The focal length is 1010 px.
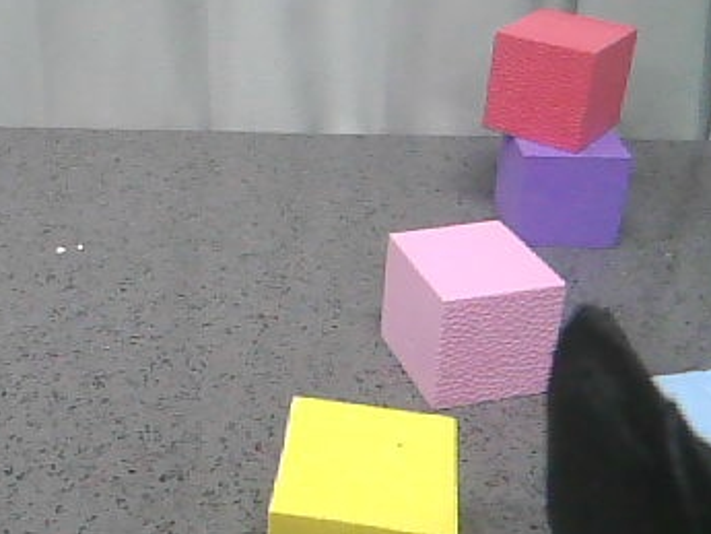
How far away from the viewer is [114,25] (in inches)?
27.67

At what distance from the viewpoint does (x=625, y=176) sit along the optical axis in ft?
1.962

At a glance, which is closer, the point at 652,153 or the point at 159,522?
the point at 159,522

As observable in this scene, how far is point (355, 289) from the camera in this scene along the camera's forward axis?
0.565 metres

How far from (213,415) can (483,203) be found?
27.4cm

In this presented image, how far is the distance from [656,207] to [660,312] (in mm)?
131

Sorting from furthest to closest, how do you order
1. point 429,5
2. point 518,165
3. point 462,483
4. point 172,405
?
point 429,5
point 518,165
point 172,405
point 462,483

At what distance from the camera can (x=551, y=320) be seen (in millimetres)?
475

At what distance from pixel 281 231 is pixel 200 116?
170 mm

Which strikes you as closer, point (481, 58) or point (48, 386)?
point (48, 386)

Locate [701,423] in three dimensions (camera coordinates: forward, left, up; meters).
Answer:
(0.391, -0.125, -0.056)

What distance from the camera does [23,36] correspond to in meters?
0.699

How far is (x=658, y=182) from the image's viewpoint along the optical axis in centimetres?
71.0

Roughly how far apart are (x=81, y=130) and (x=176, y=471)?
1.240 ft

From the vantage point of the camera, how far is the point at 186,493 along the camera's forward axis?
41.8 cm

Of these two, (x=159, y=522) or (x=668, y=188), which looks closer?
(x=159, y=522)

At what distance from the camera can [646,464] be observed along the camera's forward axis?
0.297 feet

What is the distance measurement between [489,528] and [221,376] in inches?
5.73

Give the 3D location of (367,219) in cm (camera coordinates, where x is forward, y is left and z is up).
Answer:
(63.8, -0.8, 3.0)

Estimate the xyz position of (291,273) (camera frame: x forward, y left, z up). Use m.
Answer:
(0.575, 0.036, -0.004)

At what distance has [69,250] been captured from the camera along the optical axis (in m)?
0.581

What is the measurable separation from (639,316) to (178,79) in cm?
36.3

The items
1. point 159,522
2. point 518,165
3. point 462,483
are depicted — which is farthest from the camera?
point 518,165
